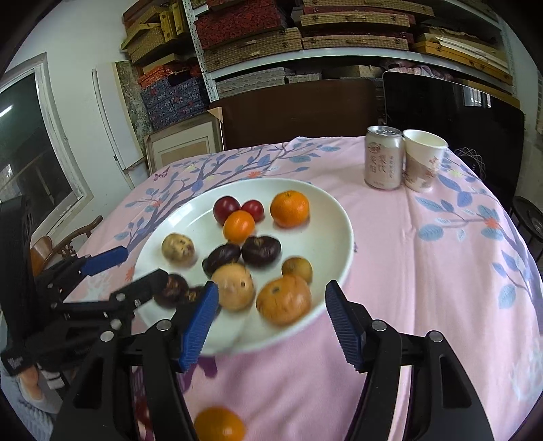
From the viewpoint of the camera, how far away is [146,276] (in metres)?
0.14

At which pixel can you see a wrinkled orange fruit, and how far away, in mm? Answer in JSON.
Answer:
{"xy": [283, 299], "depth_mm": 149}

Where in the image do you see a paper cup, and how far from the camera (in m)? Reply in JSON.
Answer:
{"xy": [423, 159], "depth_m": 0.227}

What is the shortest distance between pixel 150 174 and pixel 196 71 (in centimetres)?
82.9

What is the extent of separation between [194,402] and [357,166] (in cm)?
41.9

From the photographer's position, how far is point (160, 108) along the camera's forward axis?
1147mm

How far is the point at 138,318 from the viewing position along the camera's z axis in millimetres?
201

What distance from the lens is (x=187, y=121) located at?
1080 mm

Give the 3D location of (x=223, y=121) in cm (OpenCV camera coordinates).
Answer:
(-27.5, -62.4, 104.3)

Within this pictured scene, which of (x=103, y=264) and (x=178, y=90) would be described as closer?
(x=103, y=264)

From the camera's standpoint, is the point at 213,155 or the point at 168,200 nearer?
the point at 168,200

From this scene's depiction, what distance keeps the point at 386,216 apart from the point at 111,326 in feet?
0.98

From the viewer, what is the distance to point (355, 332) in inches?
2.71

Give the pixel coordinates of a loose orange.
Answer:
[219, 424]

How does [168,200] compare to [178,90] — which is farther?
[178,90]

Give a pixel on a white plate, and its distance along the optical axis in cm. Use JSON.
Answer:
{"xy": [333, 217], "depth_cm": 23.0}

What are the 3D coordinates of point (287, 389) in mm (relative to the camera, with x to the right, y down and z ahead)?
(12, 122, 128)

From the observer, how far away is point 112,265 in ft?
0.57

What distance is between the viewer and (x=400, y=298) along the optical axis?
161mm

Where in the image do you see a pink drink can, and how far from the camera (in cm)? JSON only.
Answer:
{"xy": [382, 157], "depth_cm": 25.7}

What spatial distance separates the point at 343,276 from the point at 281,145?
0.42 metres

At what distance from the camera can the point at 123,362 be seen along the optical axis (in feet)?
0.17
